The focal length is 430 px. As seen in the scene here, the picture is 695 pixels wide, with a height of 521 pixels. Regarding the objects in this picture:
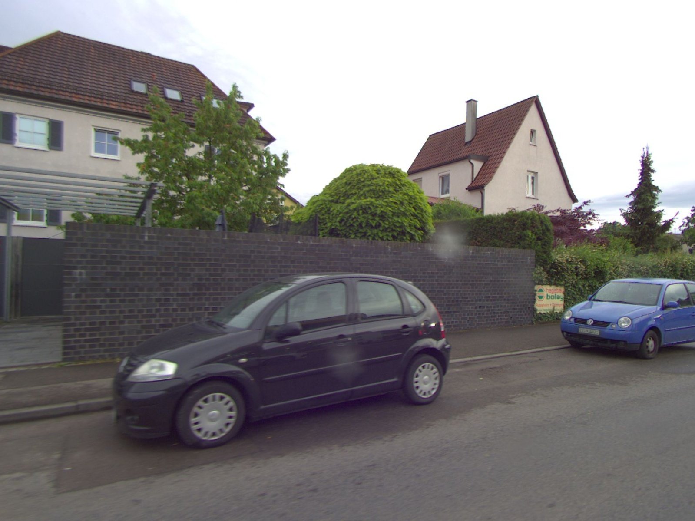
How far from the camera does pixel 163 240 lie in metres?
6.92

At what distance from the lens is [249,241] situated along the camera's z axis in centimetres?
758

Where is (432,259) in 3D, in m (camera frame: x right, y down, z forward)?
(1.94, -0.03, 9.66)

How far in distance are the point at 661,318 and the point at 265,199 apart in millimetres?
13936

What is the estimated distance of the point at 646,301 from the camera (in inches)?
318

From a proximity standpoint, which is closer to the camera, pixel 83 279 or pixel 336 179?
pixel 83 279

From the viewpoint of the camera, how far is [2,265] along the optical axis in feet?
32.3

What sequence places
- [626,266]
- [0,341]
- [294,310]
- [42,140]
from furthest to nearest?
[42,140] > [626,266] > [0,341] > [294,310]

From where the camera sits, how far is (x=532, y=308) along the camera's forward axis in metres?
11.5

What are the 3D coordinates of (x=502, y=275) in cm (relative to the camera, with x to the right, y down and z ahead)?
(394, 36, 1075)

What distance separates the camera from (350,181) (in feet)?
35.0

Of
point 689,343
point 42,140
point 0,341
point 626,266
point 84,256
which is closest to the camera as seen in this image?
point 84,256

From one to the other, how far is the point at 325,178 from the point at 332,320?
7419 mm

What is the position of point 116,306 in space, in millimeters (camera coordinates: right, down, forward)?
(-3496, 671, 6568)

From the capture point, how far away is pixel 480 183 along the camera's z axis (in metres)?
21.7

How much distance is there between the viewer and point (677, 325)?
8.36 meters

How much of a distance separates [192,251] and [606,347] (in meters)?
8.09

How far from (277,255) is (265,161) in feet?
29.0

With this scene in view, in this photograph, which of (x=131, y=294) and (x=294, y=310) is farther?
(x=131, y=294)

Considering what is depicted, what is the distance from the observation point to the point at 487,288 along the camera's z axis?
10532mm

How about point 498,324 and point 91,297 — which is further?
point 498,324

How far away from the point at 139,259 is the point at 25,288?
6035 millimetres

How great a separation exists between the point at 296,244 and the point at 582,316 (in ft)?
18.9
